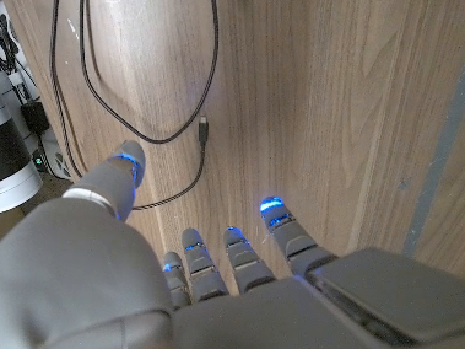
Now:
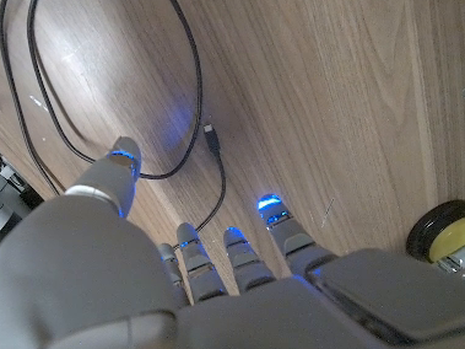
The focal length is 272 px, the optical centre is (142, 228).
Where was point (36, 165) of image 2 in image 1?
[52, 81]
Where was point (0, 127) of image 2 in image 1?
[32, 33]
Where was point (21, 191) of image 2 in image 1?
[23, 103]
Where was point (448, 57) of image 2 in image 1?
[398, 152]
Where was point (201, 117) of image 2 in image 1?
[201, 107]
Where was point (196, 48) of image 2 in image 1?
[218, 49]
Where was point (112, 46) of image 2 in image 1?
[151, 11]
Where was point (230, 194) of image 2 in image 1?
[201, 183]
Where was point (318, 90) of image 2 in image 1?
[297, 131]
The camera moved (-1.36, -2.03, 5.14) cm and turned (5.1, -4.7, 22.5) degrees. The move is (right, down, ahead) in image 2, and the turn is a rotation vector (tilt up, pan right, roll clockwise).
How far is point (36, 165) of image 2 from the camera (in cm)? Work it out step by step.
In image 1: (52, 81)
Lens distortion: small, but non-square pixels can throw off triangulation
Estimated depth: about 28.3 cm
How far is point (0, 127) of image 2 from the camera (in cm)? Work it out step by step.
In image 1: (32, 33)
Lens distortion: small, but non-square pixels can throw off triangulation
Estimated depth: about 26.9 cm
